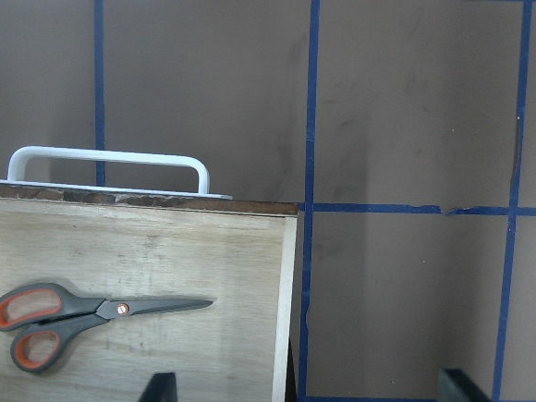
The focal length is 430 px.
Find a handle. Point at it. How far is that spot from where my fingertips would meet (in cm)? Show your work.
Where the fingertips would meet: at (304, 379), depth: about 16.0 cm
Handle: at (37, 302), depth: about 38.9 cm
Ahead = object depth - fingertip depth = 38.9 - 16.0 = 22.9 cm
Right of the fingertips: about -22.9 cm
Down from the fingertips: about 1.6 cm
Straight-line distance = sqrt(ahead^2 + right^2 + down^2) = sqrt(22.9^2 + (-22.9)^2 + 1.6^2) = 32.4 cm
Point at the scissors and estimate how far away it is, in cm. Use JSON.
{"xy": [55, 314], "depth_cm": 38.6}
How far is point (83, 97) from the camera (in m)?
0.492
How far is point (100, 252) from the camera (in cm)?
39.4
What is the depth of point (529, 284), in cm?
51.3
